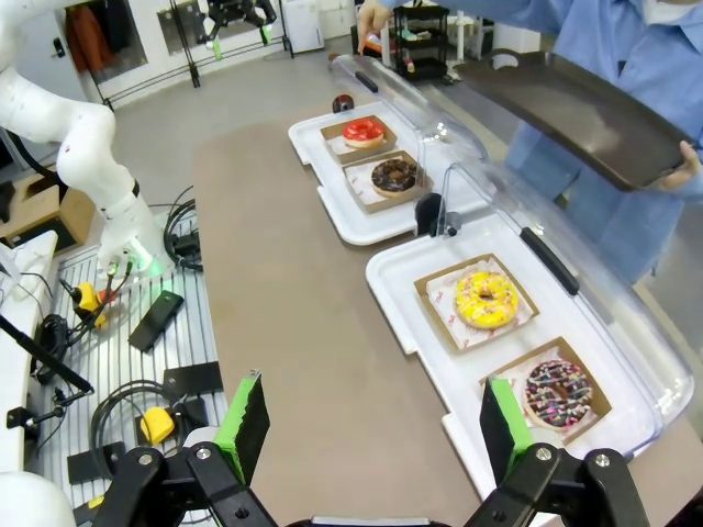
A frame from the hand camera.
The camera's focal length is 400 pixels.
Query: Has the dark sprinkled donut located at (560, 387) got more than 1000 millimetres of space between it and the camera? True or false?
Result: false
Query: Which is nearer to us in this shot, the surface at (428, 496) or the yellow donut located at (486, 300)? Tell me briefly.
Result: Should be the surface at (428, 496).
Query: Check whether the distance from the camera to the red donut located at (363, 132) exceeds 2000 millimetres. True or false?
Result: false
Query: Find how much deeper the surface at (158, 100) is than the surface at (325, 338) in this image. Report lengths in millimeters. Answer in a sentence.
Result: It's 2732 millimetres deeper.
